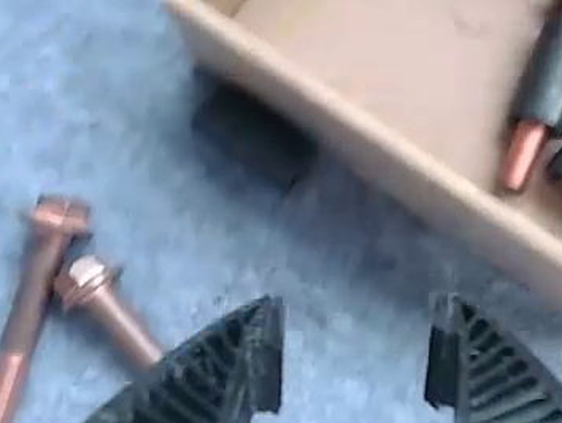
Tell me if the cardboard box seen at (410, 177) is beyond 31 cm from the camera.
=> no
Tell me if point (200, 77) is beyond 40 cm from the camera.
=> no
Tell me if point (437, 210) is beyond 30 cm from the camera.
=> no
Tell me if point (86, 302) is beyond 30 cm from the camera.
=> no
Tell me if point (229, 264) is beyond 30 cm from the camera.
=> no
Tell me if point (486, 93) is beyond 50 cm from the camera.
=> no
